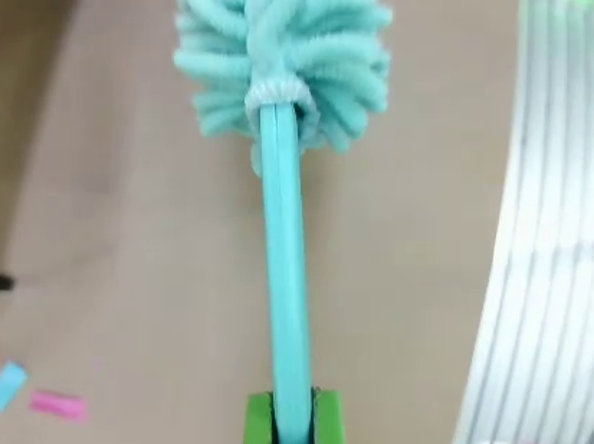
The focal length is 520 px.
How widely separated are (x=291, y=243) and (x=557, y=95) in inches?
23.28

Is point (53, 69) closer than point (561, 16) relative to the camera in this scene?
Yes

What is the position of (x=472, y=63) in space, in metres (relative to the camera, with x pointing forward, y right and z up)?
(0.441, 0.158, 0.144)

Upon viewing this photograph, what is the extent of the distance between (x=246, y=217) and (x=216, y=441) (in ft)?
0.601

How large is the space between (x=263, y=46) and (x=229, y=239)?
11.57 inches

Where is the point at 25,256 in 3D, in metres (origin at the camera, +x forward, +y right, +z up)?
(0.403, -0.231, -0.026)

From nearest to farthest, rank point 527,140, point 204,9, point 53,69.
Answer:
1. point 204,9
2. point 53,69
3. point 527,140

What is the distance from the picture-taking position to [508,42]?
1.462 ft

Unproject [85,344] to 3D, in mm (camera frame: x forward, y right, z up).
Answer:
(396, -173, -98)

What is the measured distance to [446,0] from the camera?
44.8 cm

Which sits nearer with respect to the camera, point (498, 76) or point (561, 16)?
point (498, 76)

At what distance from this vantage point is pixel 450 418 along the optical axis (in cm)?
40.0

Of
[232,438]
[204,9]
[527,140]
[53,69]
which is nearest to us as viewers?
[204,9]

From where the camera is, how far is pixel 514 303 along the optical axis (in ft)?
1.821

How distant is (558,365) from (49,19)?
659mm

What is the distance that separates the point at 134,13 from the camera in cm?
43.4

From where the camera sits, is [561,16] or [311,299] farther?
[561,16]

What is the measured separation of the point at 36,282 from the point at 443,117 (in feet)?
1.225

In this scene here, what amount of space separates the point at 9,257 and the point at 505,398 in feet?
1.750

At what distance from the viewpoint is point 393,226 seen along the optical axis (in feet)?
1.374

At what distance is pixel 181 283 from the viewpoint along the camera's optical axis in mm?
406

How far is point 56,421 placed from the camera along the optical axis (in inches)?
15.16

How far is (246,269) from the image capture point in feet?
1.343
